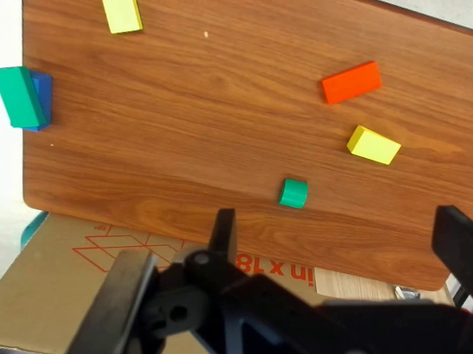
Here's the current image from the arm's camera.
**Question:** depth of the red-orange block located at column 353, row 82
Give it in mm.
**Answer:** About 403 mm.

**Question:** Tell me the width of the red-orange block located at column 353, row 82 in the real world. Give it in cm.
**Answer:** About 2.9 cm.

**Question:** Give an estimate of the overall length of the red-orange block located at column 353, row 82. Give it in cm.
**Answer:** About 6.2 cm.

